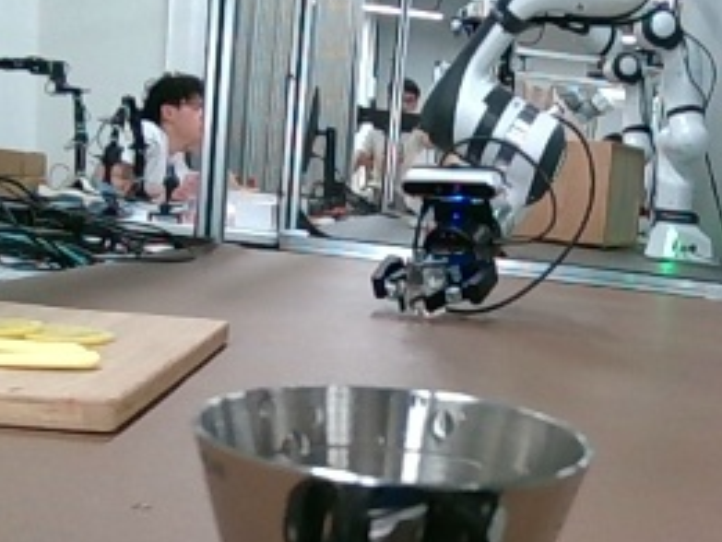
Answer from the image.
Comparing point 208,369 with point 659,377, the nearer to the camera is point 208,369.
From the lens, point 361,358 is about 35 inches away.
Point 230,427 lies at roughly 5 inches from the camera.
The scene depth at point 471,391 is 30 inches.
Relative to the camera, point 269,302 sits at a depth of 47 inches.
The z-distance from the camera to point 507,67 is 52 inches.
